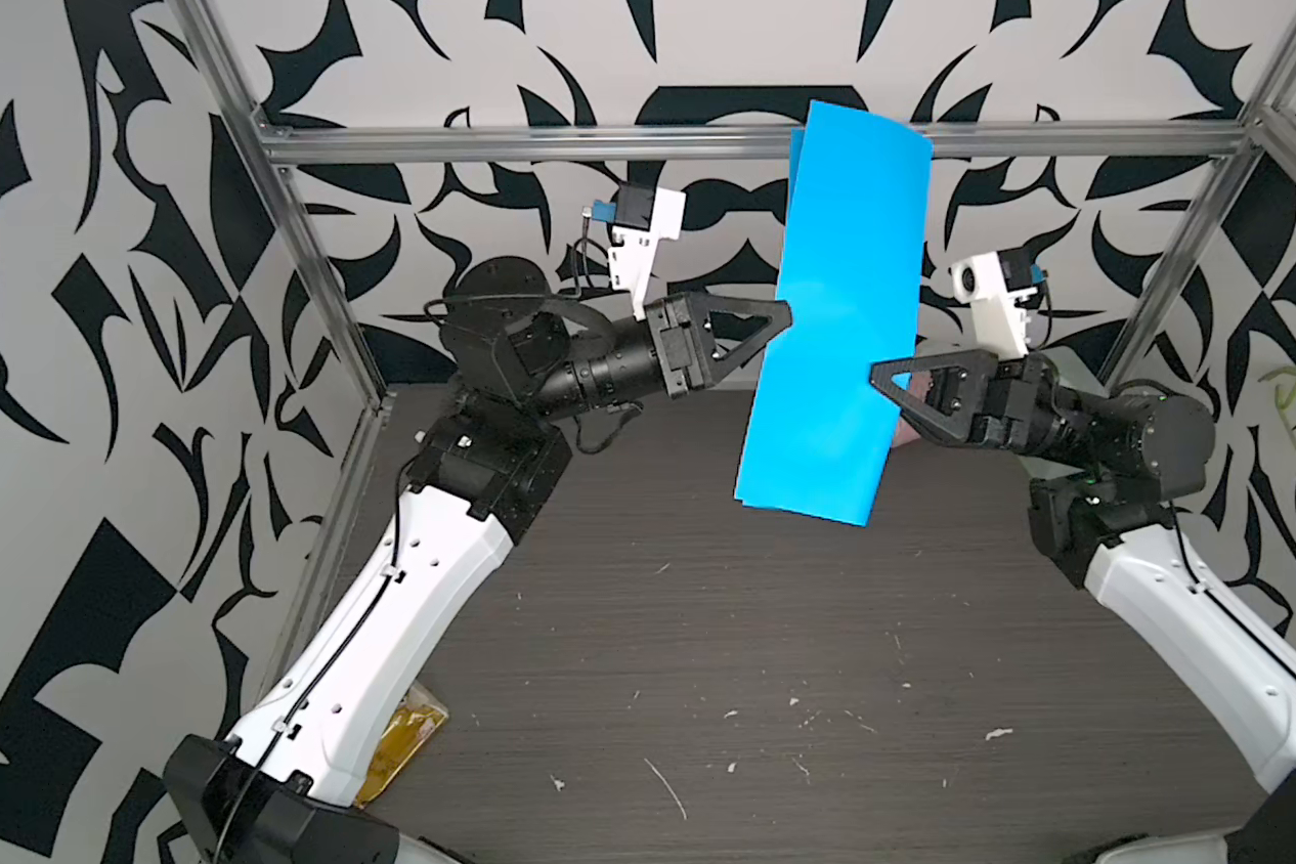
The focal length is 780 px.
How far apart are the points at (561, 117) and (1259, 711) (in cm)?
88.8
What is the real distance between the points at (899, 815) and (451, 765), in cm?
49.4
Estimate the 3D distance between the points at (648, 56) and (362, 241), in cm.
46.4
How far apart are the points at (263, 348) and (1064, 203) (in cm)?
105.5
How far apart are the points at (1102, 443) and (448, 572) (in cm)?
43.6
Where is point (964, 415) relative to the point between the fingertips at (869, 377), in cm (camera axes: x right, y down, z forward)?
6.5, 2.7, -0.8
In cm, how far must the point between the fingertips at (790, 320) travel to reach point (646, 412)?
12.4
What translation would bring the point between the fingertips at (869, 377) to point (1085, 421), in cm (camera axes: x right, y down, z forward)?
15.7, 3.0, 1.0
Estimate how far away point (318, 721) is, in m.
0.414
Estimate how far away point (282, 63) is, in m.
0.883
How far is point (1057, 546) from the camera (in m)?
0.579
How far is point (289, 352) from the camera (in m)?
1.035
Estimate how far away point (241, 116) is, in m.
0.897
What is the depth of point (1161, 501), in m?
0.507
